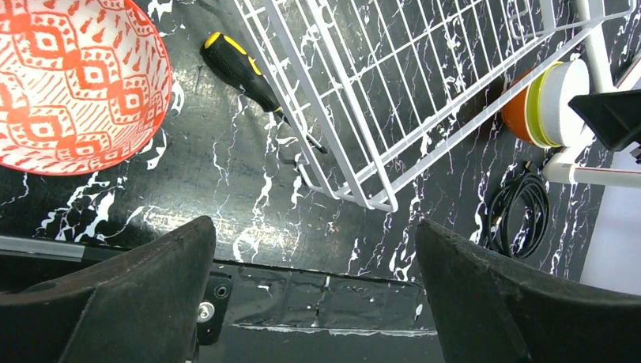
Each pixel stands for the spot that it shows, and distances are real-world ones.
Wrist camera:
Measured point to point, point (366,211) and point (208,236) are 28.5 cm apart.
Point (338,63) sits 20.2 cm from the camera.
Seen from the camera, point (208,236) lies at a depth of 14.0 cm.
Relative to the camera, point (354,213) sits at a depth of 39.9 cm.
